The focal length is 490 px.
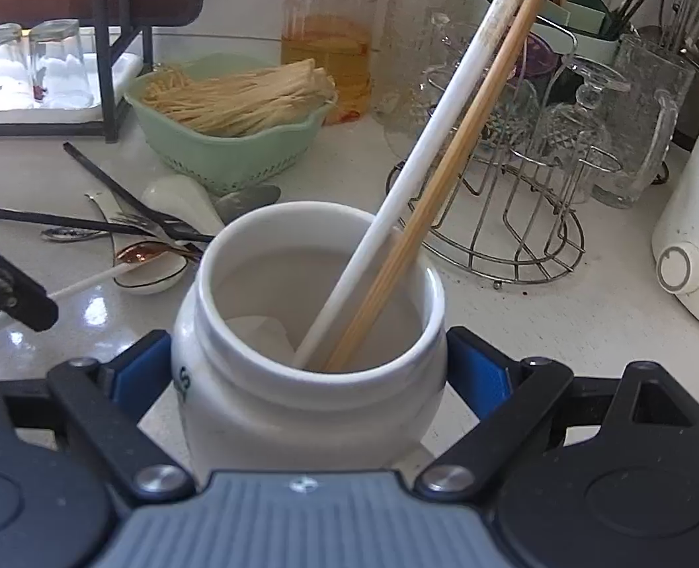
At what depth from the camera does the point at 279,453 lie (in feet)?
0.349

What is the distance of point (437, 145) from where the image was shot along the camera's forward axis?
0.405 ft

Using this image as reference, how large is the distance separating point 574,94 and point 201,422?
1.230 feet

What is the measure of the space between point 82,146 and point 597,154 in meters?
0.432

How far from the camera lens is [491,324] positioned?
11.83 inches

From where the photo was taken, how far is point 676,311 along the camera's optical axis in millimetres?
334

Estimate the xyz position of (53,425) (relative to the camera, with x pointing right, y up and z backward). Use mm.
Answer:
(-55, -29, -79)

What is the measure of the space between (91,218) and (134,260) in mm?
70

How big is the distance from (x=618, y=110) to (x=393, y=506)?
0.388 m

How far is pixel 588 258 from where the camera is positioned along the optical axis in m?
0.364

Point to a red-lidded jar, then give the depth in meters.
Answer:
(332, 23), 0.390 meters

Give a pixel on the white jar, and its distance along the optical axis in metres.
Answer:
[312, 274], 0.148 metres

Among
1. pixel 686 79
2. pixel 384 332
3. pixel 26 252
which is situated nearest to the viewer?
pixel 384 332

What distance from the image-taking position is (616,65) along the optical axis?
0.381 meters

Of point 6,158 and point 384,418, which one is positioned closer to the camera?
point 384,418

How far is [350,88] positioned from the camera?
438 mm

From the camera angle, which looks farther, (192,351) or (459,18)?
(459,18)

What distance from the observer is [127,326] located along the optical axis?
0.253m

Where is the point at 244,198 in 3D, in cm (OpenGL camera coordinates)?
(-7.0, 5.7, -31.8)
